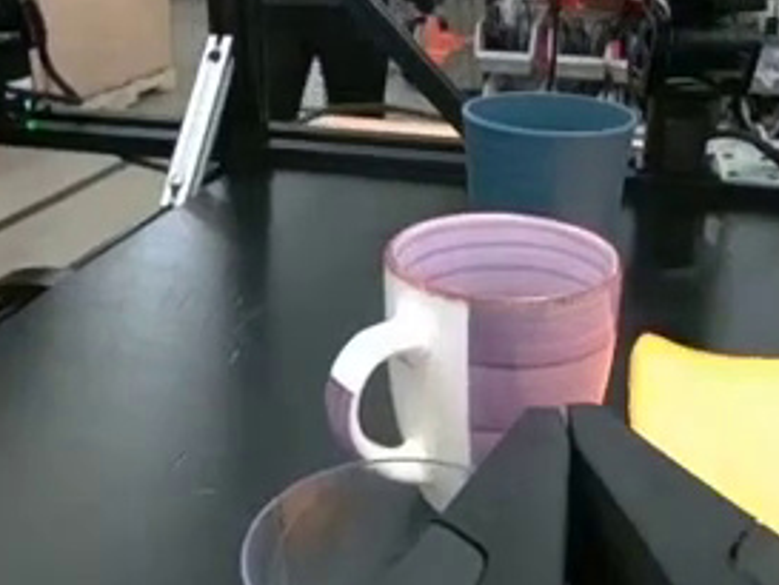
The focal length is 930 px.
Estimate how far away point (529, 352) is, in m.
0.308
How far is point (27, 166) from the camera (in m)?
3.471
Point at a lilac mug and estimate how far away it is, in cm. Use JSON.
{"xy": [495, 338], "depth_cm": 30.5}
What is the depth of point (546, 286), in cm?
36.6
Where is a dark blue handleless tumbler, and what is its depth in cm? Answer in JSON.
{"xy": [543, 138], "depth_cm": 42.7}
